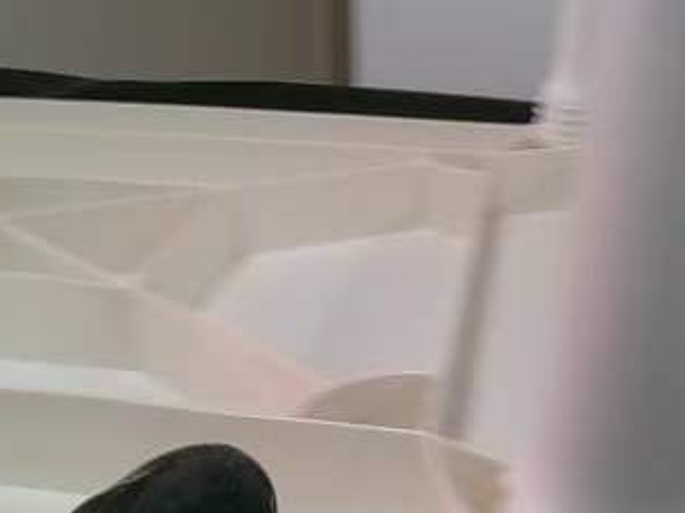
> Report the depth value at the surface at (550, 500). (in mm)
153 mm
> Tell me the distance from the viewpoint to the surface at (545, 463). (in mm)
153 mm
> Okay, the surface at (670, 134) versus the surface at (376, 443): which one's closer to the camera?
The surface at (670, 134)
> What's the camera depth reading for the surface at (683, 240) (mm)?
130 mm
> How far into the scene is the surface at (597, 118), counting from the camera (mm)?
136 mm
